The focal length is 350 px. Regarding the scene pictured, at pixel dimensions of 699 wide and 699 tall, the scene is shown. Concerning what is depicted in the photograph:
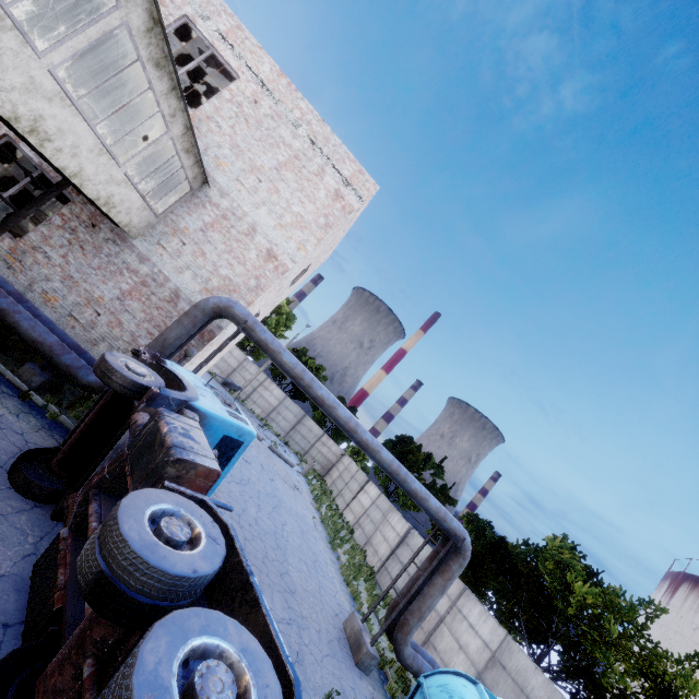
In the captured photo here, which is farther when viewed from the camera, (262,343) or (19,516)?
(262,343)

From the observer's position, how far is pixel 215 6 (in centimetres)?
1220

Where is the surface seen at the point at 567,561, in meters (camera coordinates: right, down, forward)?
(9.10, 8.87, 14.59)

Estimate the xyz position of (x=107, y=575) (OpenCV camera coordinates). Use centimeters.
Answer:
(-218, 203, 315)

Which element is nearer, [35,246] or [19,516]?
[19,516]

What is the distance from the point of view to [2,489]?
237 inches

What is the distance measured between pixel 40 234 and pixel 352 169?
10525 mm

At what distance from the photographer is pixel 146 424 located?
18.1 feet

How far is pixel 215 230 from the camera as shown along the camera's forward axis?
1211 cm

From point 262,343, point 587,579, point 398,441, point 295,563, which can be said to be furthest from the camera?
point 398,441

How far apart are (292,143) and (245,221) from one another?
3.43 meters

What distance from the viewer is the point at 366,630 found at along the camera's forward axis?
11.9 metres

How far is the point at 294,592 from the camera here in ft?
37.7

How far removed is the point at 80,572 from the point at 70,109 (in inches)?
295

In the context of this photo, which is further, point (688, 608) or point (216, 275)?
point (688, 608)

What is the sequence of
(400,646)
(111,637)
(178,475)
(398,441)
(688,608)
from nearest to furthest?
(111,637) → (178,475) → (400,646) → (398,441) → (688,608)

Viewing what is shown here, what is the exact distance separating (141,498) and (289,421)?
34512mm

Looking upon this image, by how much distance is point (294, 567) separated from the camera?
13125 millimetres

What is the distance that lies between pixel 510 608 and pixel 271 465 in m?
15.7

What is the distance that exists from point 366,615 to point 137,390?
11.2m

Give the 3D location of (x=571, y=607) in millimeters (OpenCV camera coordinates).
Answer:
(9564, 11115, 15039)

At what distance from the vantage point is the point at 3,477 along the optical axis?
622 centimetres

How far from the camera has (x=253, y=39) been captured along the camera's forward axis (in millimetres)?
12523
